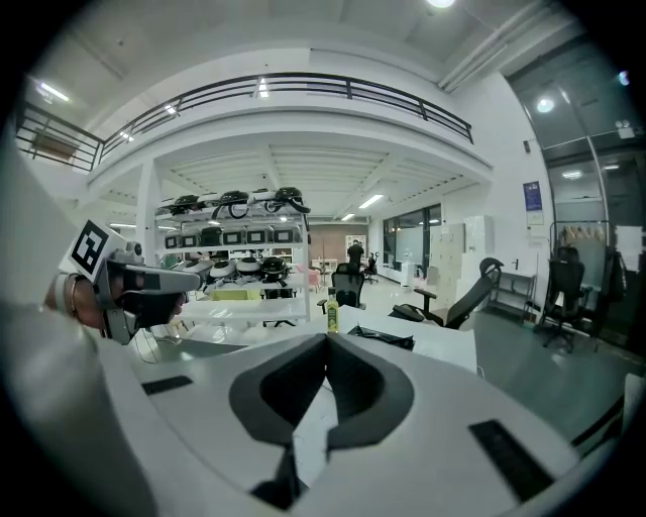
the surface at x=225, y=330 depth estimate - 206.6cm
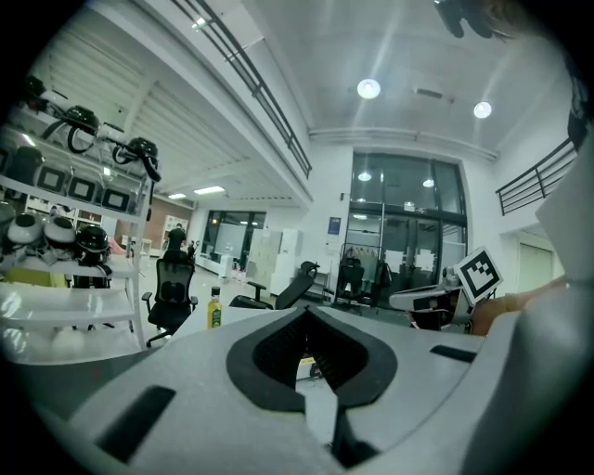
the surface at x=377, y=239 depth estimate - 335.8cm
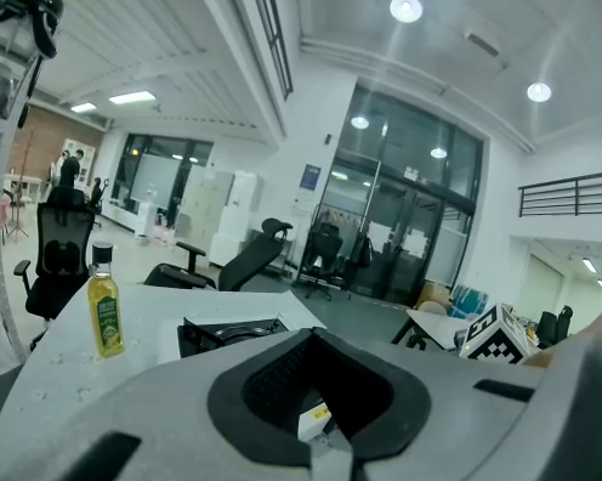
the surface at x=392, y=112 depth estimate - 334.9cm
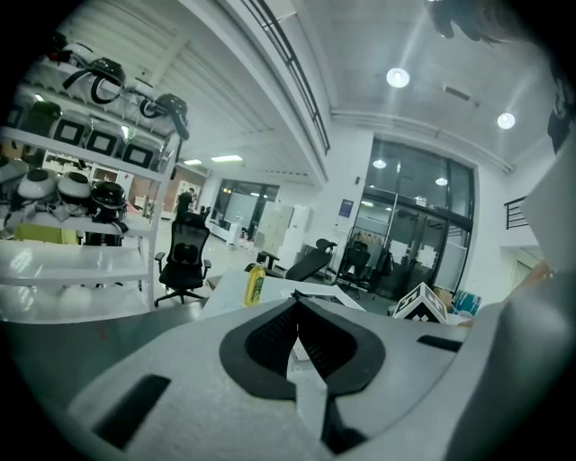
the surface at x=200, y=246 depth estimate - 165.5cm
